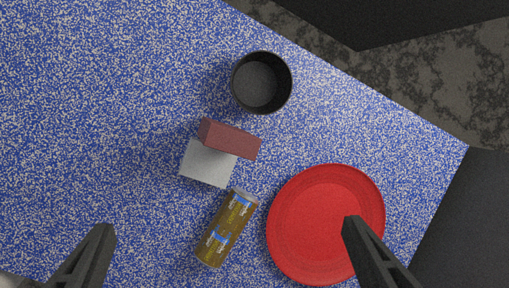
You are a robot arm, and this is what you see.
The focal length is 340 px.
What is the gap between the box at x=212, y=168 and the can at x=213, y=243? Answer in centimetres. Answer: 1.1
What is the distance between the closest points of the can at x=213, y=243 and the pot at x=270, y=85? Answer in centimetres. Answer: 12.6
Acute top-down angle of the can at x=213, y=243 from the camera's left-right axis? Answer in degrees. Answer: 58
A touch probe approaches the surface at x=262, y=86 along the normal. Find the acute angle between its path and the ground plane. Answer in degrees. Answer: 90
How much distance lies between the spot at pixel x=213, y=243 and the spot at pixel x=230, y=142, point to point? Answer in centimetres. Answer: 20.3
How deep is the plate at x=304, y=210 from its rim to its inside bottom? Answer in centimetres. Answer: 1.7
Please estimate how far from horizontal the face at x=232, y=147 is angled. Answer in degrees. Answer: 0
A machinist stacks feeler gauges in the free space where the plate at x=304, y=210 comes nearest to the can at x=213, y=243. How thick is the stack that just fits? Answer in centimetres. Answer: 2.7
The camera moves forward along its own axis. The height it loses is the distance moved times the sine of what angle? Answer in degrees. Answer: 75
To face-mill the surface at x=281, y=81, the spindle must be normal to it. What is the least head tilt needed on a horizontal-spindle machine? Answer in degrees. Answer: 17
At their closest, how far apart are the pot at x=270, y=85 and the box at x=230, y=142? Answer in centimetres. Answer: 2.9
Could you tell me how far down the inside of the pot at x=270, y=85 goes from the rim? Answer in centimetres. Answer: 5.0
